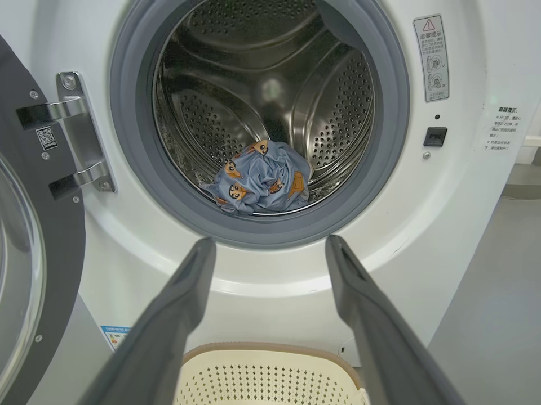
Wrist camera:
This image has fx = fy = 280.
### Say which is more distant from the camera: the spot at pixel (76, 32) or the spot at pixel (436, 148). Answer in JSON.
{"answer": "spot at pixel (436, 148)"}

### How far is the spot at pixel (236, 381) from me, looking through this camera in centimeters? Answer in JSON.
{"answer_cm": 45.0}

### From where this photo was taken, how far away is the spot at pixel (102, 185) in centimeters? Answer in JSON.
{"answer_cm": 33.9}

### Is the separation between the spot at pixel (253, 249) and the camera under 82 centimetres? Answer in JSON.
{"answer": true}

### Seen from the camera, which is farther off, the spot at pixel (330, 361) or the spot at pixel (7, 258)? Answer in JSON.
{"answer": "spot at pixel (330, 361)"}

